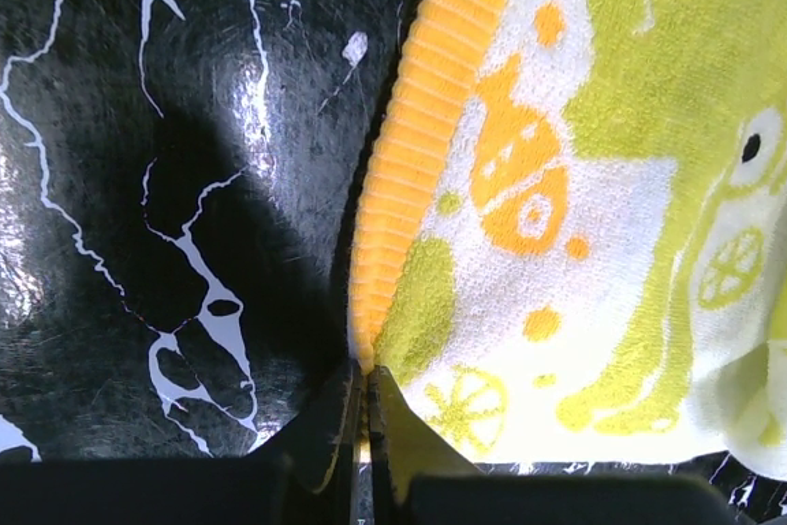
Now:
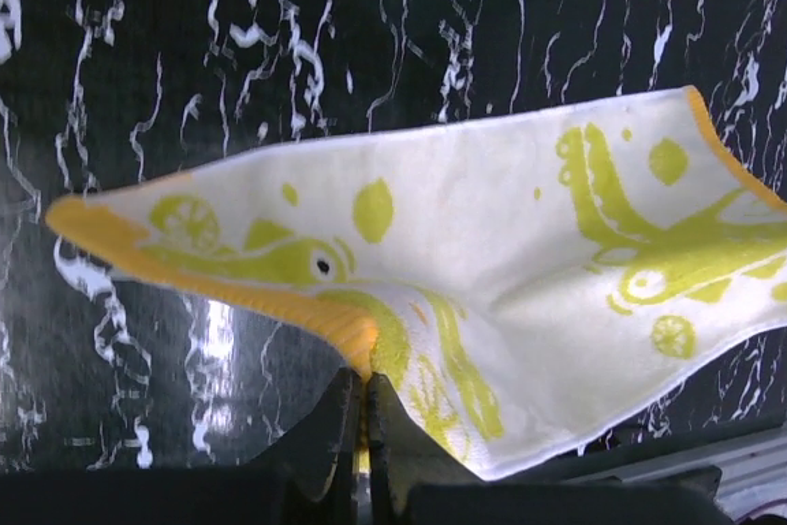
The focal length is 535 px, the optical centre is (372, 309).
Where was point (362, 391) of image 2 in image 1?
on the gripper
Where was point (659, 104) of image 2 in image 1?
out of view
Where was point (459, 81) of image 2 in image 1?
out of view
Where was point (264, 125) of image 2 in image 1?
[358, 31]
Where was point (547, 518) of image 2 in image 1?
on the gripper
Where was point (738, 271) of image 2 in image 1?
out of view
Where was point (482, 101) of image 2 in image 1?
out of view
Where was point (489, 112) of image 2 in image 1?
out of view
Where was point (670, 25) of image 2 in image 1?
out of view
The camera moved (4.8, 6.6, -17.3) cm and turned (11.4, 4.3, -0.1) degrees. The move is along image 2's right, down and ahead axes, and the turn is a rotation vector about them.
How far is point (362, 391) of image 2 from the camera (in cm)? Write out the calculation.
Match in image 1: it moves with the camera, so can't triangulate
Depth ≈ 12.3 cm
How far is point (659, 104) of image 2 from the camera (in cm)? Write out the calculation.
Match in image 1: out of view, so can't triangulate
Depth ≈ 41.2 cm
